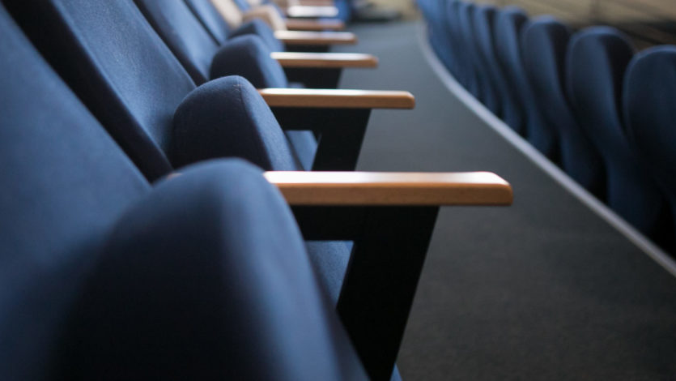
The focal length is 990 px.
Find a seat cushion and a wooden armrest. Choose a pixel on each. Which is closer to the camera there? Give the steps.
Seat cushion: at (229, 127), depth ≈ 134.5 cm
Wooden armrest: at (390, 189), depth ≈ 115.7 cm
Compare the depths: 115.7 < 134.5
Closer to the camera: wooden armrest
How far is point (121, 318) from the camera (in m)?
0.90
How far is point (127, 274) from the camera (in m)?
0.91
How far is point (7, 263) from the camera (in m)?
0.96
